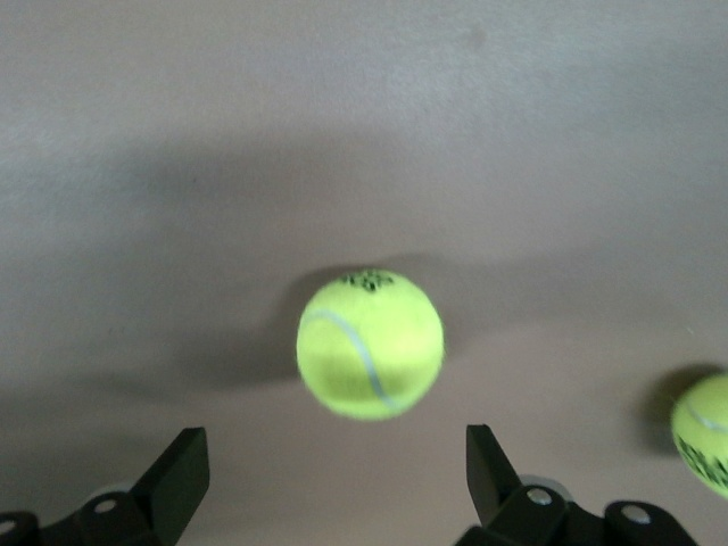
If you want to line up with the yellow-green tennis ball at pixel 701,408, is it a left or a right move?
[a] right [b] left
a
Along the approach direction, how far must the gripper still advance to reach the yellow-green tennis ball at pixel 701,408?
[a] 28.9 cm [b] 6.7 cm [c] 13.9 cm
b
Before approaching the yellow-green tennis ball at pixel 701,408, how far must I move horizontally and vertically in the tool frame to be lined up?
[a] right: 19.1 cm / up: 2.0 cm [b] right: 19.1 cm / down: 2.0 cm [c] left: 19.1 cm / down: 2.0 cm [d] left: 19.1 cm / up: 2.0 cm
b
